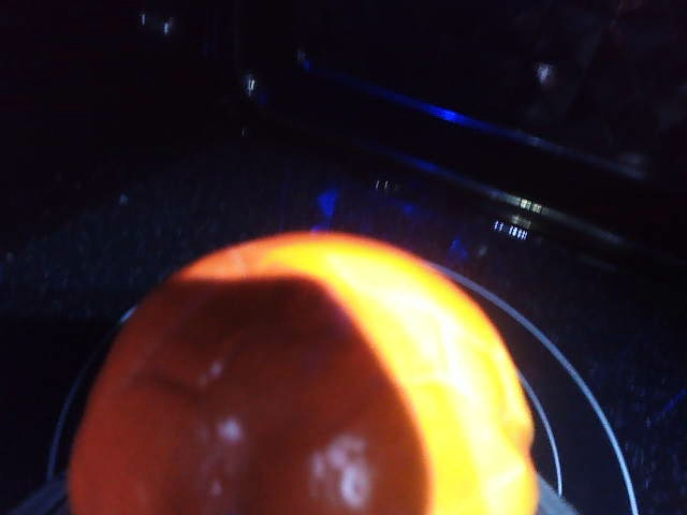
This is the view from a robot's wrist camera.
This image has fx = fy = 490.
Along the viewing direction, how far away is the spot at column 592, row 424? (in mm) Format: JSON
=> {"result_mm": 146}
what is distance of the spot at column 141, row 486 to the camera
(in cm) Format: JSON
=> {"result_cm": 6.4}
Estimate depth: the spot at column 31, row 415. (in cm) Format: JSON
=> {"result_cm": 11.5}
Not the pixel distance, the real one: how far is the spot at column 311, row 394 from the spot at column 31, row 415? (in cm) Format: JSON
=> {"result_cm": 8.8}
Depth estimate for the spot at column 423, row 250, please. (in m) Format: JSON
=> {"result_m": 0.193}
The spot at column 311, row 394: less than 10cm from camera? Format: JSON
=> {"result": true}
